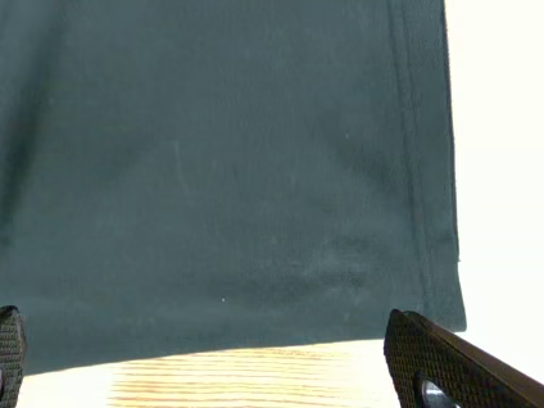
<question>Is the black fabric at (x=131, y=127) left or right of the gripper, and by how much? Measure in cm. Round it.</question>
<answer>Left: 4 cm.</answer>
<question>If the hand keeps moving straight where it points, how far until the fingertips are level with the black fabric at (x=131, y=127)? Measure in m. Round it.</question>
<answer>0.13 m.</answer>
